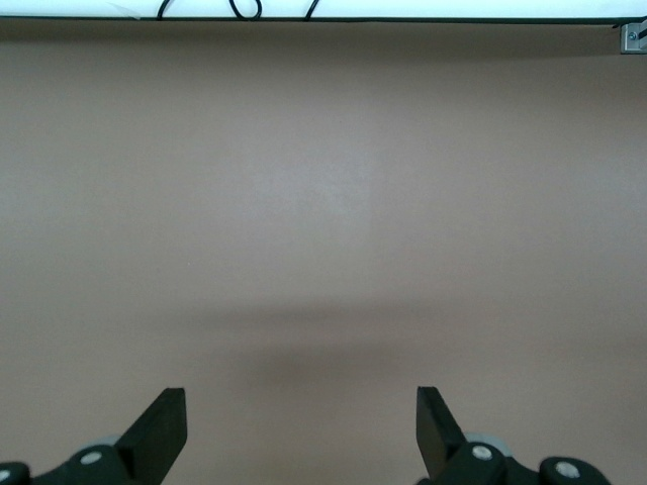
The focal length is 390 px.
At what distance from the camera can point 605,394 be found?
0.613 m

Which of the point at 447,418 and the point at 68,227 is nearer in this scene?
the point at 447,418

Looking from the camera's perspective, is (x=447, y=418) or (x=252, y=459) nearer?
(x=447, y=418)

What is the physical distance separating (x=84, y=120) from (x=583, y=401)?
0.880 m

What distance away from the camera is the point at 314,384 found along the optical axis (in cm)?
59.7

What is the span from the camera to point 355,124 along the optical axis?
1.941 ft

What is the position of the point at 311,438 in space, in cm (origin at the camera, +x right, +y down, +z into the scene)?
(-2.3, 29.3, 59.9)

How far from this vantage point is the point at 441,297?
1.971 feet

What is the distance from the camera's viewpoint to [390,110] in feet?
1.946

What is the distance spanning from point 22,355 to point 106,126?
36.5 centimetres

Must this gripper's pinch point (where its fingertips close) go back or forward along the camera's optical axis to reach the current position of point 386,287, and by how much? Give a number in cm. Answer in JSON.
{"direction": "forward", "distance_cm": 43.3}

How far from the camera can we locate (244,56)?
585 millimetres

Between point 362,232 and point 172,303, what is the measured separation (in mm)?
306

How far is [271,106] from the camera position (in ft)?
1.926

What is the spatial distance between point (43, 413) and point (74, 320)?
0.485ft

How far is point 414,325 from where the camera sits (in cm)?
60.0

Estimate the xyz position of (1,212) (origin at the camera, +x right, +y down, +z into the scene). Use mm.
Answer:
(-483, -51, 578)

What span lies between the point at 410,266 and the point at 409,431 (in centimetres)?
25.7

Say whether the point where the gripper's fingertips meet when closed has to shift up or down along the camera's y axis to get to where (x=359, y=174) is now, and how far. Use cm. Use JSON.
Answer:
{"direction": "up", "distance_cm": 17.2}

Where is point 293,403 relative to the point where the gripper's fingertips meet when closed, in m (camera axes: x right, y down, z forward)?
(-0.040, 0.177, 0.432)

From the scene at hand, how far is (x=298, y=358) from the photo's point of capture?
1.953 ft

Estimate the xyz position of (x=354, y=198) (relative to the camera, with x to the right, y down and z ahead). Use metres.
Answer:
(0.042, -0.073, 0.593)

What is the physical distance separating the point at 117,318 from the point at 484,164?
1.985 ft

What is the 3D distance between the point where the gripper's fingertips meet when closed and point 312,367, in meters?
0.449
